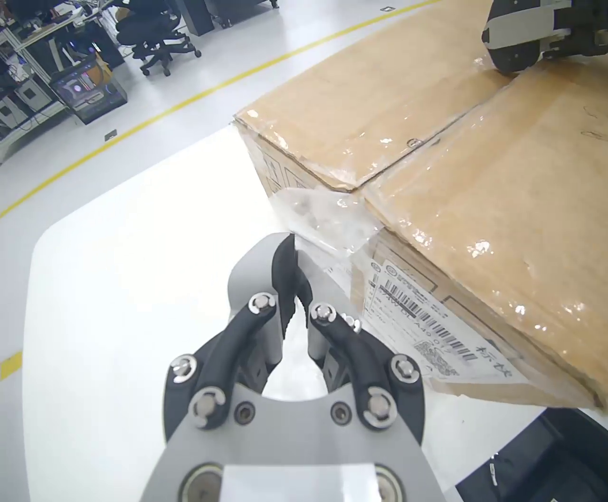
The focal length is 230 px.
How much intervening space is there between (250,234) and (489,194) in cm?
26.6

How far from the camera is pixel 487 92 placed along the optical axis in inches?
5.60

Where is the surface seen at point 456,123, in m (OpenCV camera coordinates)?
(0.091, -0.074, 0.123)

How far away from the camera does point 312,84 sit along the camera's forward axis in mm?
169

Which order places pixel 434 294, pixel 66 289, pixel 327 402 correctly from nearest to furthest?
pixel 327 402 → pixel 434 294 → pixel 66 289

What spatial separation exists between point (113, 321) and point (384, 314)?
0.339 meters

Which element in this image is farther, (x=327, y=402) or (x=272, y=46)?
(x=272, y=46)

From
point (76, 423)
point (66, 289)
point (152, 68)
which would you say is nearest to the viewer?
point (76, 423)

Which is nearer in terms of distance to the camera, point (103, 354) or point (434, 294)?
point (434, 294)

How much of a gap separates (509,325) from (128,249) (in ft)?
1.423

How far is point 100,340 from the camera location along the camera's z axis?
285 millimetres

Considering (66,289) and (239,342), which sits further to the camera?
(66,289)

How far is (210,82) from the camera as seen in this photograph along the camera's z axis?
1.935 m

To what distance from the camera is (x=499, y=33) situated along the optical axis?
0.454ft

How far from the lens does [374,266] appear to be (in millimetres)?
133

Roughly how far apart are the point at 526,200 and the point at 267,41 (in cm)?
296.4

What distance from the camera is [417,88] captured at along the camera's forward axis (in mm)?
149

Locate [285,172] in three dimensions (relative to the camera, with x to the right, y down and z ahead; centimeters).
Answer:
(-0.7, -5.6, 15.6)

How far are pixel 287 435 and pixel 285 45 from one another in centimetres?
282.3

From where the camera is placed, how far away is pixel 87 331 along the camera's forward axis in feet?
0.964

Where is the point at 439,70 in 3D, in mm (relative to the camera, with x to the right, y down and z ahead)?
(106, -135, 155)

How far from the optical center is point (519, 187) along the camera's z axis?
9.7 centimetres

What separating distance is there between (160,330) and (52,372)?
0.173 metres
